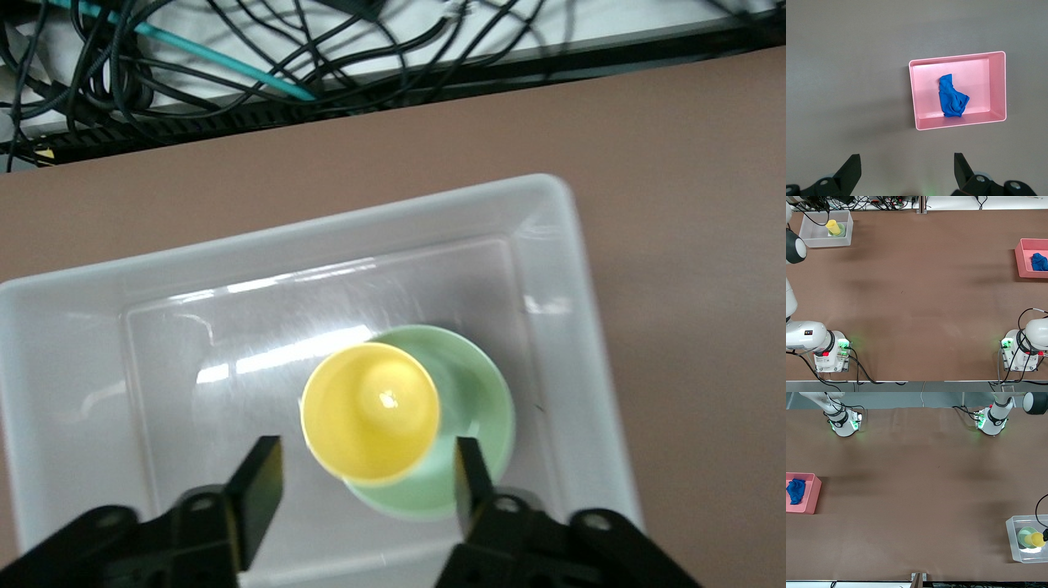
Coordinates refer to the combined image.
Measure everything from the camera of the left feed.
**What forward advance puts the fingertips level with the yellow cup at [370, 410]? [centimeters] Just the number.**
14.8

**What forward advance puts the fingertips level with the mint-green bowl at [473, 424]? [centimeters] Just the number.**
17.0

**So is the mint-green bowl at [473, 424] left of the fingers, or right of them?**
right

